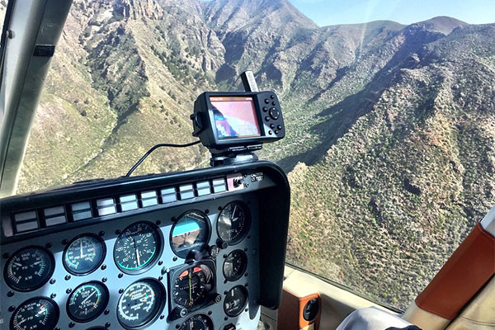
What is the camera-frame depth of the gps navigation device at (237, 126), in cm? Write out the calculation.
Edge pixels: (190, 117), (283, 117)
Actual size across the view ≈ 14.5 cm
Size in pixels = 283 - 190 = 93 px
Focal length ≈ 340 px
Distance = focal length × actual size / size in pixels = 340 × 14.5 / 93 = 53.0 cm
